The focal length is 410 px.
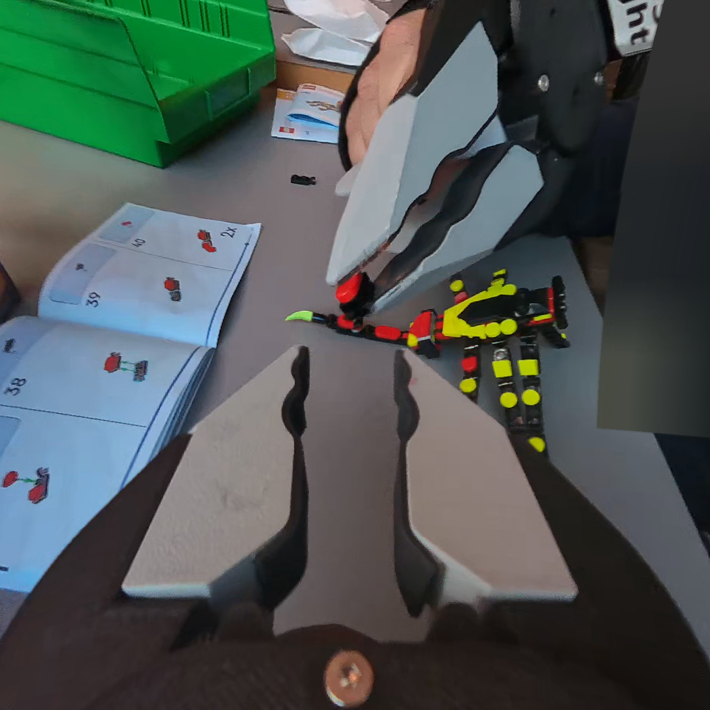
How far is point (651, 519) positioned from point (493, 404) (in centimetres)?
9.6

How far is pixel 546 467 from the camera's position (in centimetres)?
8.3

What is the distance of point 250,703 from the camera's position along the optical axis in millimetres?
44

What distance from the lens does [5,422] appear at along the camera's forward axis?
0.599ft

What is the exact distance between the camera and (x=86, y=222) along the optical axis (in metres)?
0.310

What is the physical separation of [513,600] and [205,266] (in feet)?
0.913

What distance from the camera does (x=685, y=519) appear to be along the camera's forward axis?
0.676 ft

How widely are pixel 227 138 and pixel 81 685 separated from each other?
1.533 ft

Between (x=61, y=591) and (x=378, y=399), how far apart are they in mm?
185

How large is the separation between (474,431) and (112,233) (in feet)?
0.968

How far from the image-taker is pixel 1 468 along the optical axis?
0.170 meters

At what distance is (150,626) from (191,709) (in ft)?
0.052

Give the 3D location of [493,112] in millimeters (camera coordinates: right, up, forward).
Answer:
(51, 87, 160)

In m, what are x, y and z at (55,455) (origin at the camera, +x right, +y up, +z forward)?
(-0.129, -0.045, 0.175)

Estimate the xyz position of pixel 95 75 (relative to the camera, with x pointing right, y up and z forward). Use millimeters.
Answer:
(-192, 204, 327)

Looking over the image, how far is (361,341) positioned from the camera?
264 mm

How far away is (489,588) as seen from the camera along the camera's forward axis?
0.060 m

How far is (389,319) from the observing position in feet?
0.927
